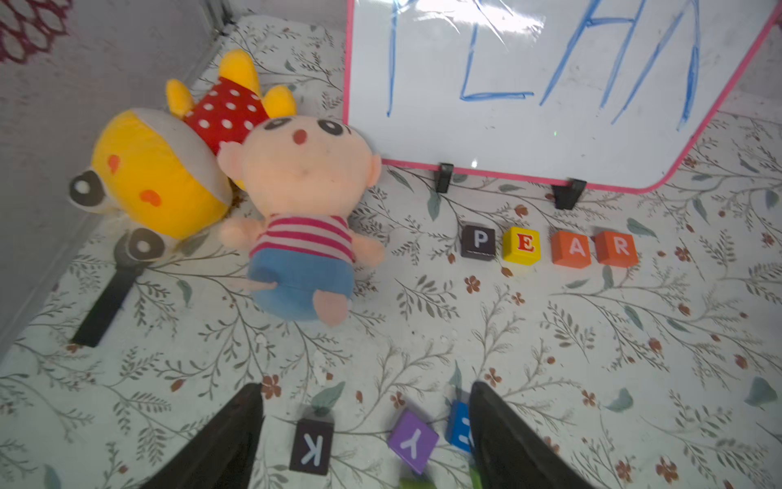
How far does the hand have to reach forward to get level with the striped shirt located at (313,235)?
A) 22.7 centimetres B) 72.2 centimetres C) 12.7 centimetres D) 40.5 centimetres
Answer: C
Distance from the jaw tips to the whiteboard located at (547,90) along the approach axis?
A) 23.1 centimetres B) 39.7 centimetres
Answer: A
Determine the displacement, expressed in the gripper frame, that brings the fingertips to the block located at (414,439).
A) 3.2 centimetres to the right, 13.2 centimetres down, 6.1 centimetres forward B) 3.2 centimetres to the left, 13.2 centimetres down, 6.1 centimetres forward C) 3.2 centimetres to the left, 13.2 centimetres up, 6.1 centimetres forward D) 3.2 centimetres to the right, 13.2 centimetres up, 6.1 centimetres forward
Answer: A
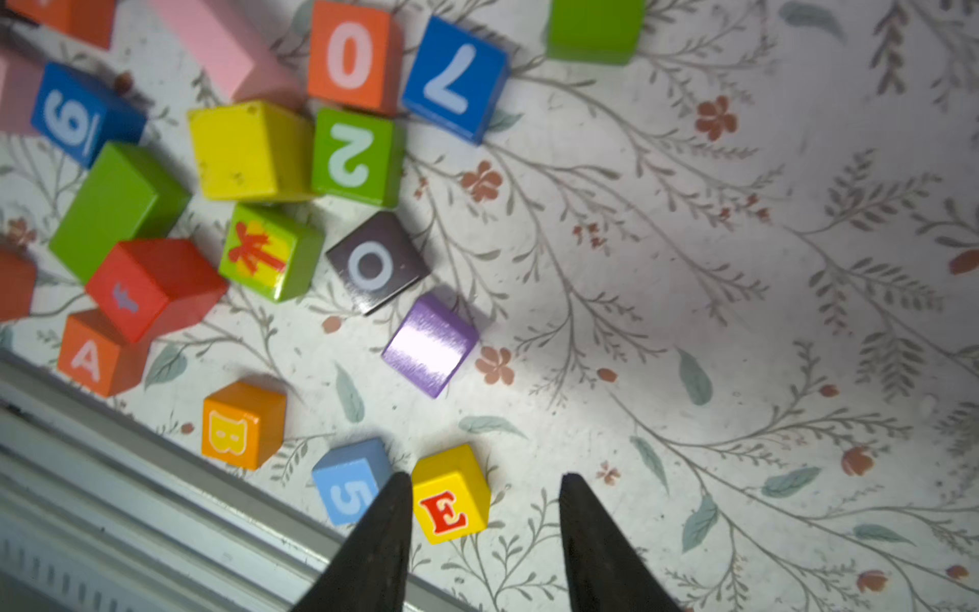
How far does the hand have to reach forward to get level with the pale pink block located at (212,28)?
A) 7.7 centimetres B) 3.8 centimetres
Answer: A
Distance from the jaw tips to the purple cube along the approach axis?
A) 10.2 centimetres B) 5.7 centimetres
Answer: B
